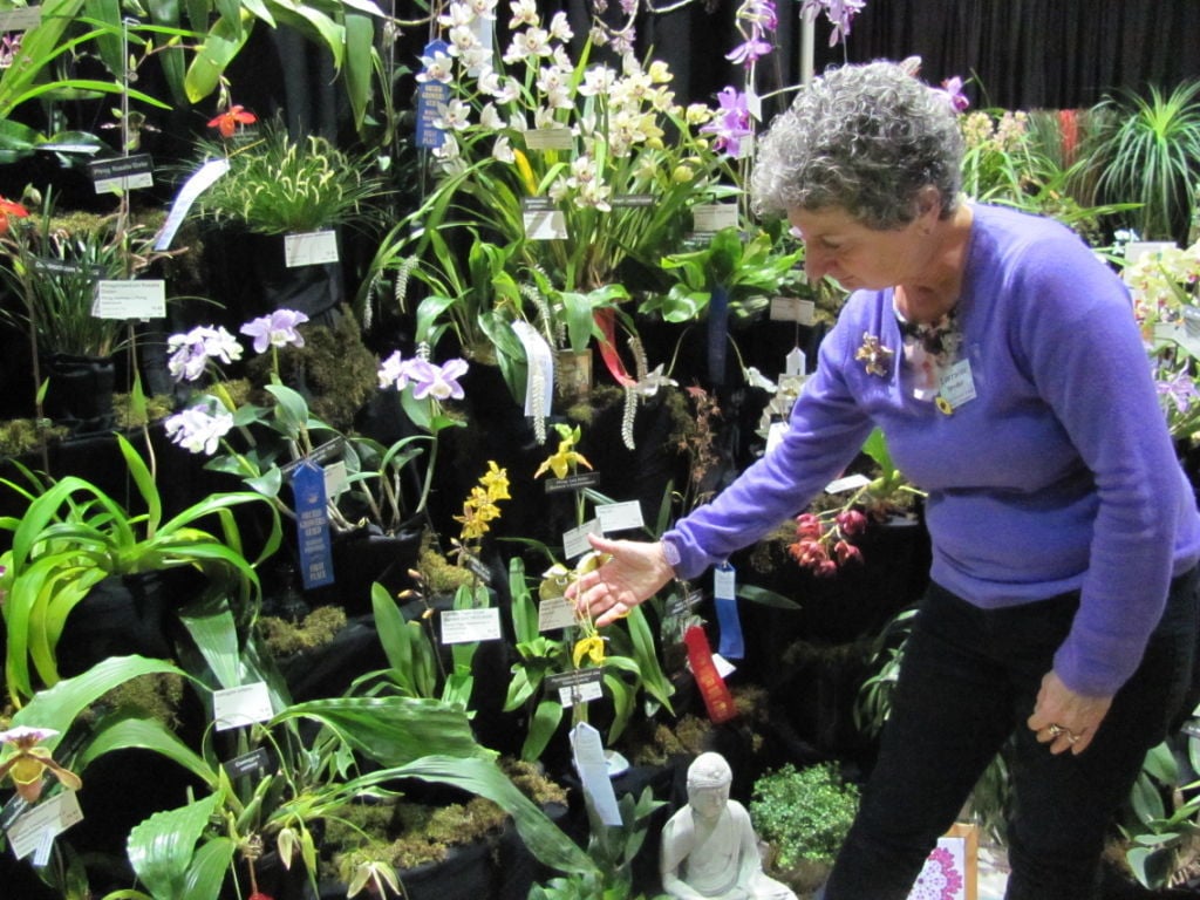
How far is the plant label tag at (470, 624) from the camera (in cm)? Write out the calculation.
Endpoints: (440, 629), (501, 623)
Actual size ≈ 10.6 cm
Size in pixels = √((501 − 440)² + (629 − 623)²) = 61 px
Focal length ≈ 1160 px
Depth = focal length × actual size ÷ size in pixels = 1160 × 10.6 ÷ 61 = 201.6 cm
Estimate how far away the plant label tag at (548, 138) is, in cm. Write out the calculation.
Endpoints: (524, 141), (573, 138)
Actual size ≈ 10.0 cm
Size in pixels = √((573 − 524)² + (141 − 138)²) = 49 px
Depth = focal length × actual size ÷ size in pixels = 1160 × 10.0 ÷ 49 = 236.7 cm
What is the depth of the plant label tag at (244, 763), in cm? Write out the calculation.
Endpoints: (227, 774), (269, 757)
Actual size ≈ 6.9 cm
Size in pixels = √((269 − 227)² + (774 − 757)²) = 45 px
Depth = focal length × actual size ÷ size in pixels = 1160 × 6.9 ÷ 45 = 177.9 cm
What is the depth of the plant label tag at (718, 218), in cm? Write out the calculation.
Endpoints: (692, 219), (739, 216)
Actual size ≈ 10.2 cm
Size in pixels = √((739 − 692)² + (219 − 216)²) = 47 px
Depth = focal length × actual size ÷ size in pixels = 1160 × 10.2 ÷ 47 = 251.7 cm
